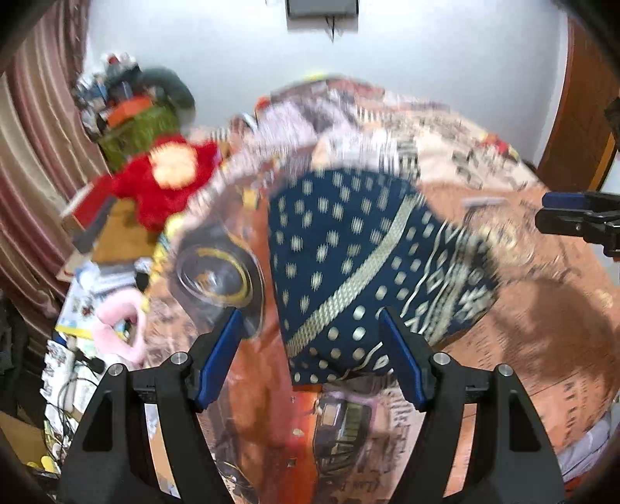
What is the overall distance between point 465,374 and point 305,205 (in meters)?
0.219

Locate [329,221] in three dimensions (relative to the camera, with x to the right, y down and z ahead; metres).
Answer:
(0.019, -0.029, 0.240)

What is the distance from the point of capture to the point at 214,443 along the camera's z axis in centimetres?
18.8

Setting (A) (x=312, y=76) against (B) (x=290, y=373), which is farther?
(A) (x=312, y=76)

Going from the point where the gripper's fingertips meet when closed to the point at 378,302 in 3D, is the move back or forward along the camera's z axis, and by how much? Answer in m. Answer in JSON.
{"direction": "forward", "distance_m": 0.059}

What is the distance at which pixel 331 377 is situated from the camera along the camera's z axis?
7.72 inches

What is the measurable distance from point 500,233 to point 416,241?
201mm

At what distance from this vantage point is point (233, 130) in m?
0.855

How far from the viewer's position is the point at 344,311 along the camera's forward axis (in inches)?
7.38

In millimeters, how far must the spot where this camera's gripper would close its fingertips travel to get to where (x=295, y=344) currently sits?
89

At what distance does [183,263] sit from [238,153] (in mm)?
322

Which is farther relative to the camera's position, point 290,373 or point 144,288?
point 144,288

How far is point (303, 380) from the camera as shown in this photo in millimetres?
211

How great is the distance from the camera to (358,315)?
183mm

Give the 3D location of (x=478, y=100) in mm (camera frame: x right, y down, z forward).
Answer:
(1256, -1114, 1192)

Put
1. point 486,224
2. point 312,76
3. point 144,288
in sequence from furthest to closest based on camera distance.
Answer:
1. point 312,76
2. point 144,288
3. point 486,224

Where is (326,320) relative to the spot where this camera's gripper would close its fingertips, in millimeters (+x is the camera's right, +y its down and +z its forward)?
(12, 22, 56)

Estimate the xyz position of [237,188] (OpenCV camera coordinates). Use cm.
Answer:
(-11.1, -9.2, 33.9)

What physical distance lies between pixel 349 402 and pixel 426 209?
231 millimetres

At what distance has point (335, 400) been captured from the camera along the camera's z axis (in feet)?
0.735

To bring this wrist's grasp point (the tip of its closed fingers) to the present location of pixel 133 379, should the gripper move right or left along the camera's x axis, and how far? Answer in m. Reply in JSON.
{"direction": "left", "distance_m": 0.063}

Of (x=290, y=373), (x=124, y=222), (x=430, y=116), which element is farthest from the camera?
(x=430, y=116)

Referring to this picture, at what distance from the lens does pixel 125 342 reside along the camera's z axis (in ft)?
1.228

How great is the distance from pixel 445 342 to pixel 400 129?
470 millimetres

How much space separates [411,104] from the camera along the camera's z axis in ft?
2.103

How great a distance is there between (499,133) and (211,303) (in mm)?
2280

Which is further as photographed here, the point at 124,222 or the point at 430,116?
the point at 430,116
